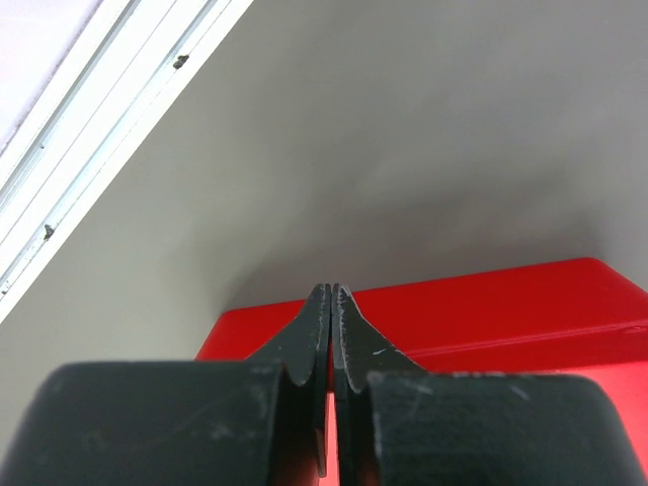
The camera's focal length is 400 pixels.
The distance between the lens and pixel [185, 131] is 176 mm.
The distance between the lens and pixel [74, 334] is 219 mm.
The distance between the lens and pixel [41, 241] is 218 mm.
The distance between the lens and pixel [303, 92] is 167 mm.
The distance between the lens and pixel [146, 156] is 182 mm.
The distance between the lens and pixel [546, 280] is 172 mm.
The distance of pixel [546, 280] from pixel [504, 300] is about 25 mm.
